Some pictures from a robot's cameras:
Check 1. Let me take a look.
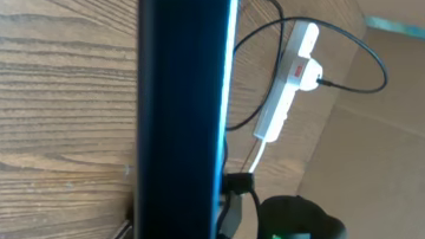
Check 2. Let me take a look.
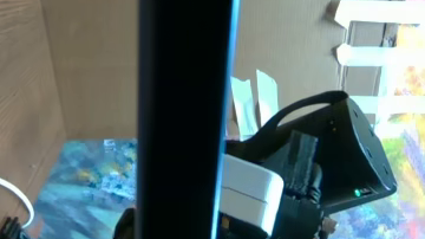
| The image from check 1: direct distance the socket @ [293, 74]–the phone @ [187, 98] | 602 mm |
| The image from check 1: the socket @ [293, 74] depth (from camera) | 633 mm |
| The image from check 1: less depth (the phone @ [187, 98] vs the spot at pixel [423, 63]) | The phone @ [187, 98] |
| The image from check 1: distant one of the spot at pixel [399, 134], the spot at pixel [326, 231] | The spot at pixel [399, 134] |
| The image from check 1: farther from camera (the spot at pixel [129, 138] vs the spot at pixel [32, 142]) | The spot at pixel [129, 138] |
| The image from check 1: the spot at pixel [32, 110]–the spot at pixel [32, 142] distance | 29 mm |
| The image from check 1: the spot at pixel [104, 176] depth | 390 mm |
